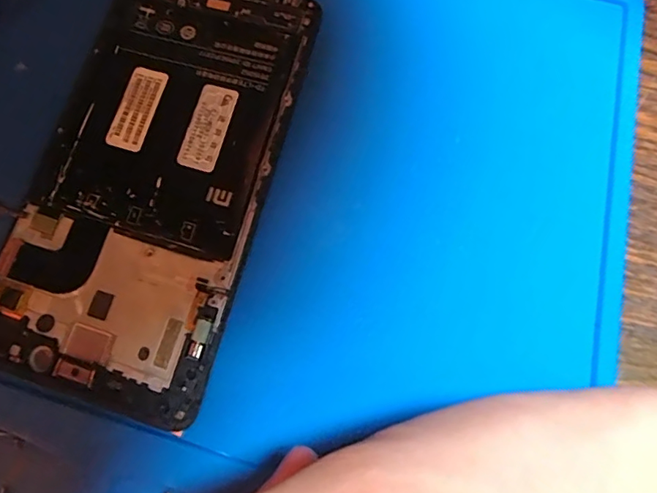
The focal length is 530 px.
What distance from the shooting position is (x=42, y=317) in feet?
0.478

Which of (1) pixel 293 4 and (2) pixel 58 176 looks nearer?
(2) pixel 58 176

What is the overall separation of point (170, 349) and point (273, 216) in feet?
0.168

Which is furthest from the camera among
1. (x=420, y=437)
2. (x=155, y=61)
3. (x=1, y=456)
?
(x=155, y=61)

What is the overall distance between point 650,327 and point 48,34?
0.220 m

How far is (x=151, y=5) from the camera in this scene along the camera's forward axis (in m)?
0.172

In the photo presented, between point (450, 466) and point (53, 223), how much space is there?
4.94 inches

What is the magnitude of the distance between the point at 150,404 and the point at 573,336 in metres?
0.126

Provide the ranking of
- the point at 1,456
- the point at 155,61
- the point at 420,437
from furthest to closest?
the point at 155,61 > the point at 1,456 > the point at 420,437

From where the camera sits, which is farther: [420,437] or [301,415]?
[301,415]

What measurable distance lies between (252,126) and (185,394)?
0.084 meters

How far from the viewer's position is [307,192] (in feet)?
0.566

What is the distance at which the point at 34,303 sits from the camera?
14.6cm

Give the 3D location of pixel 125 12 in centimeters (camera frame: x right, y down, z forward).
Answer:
(-7.2, -8.4, 17.1)

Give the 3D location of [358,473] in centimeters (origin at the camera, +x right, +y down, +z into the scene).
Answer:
(0.4, 4.2, 10.6)

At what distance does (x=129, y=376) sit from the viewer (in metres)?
0.145

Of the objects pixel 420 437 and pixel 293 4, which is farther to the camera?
pixel 293 4

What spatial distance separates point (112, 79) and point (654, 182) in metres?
0.182

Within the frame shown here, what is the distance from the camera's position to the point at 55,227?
15.3 centimetres

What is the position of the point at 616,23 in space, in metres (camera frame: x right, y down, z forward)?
(0.098, -0.080, 0.202)

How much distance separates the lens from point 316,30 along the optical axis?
0.589 feet

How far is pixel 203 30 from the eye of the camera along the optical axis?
173mm

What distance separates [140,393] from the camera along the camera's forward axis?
0.146m
